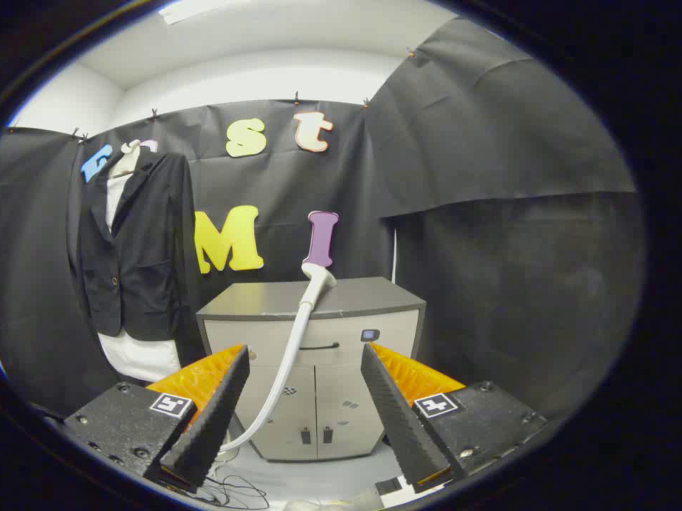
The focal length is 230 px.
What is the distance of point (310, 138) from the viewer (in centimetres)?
95.1

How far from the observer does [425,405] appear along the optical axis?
6.8cm

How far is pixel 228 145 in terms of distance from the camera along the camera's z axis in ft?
2.84

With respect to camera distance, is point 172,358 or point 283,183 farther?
point 283,183

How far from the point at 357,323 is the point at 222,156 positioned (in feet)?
3.26

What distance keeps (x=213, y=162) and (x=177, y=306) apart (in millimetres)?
769

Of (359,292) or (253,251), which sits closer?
(359,292)

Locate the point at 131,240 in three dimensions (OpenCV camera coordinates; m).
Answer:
(-0.560, -0.050, 0.423)

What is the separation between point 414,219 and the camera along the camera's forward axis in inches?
35.03

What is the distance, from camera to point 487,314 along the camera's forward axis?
52.2 centimetres

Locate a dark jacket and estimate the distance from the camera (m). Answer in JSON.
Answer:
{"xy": [136, 248], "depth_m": 0.429}

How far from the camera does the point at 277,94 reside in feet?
2.88

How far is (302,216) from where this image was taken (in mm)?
986

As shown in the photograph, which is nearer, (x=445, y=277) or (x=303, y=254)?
(x=445, y=277)

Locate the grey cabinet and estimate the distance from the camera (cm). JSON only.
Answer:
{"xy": [346, 298], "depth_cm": 56.1}

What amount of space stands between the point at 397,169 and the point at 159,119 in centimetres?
132.4

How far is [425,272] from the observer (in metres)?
0.84

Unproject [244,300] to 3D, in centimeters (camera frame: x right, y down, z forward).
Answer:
(-24.6, 13.4, 54.0)

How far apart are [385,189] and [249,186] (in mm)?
599
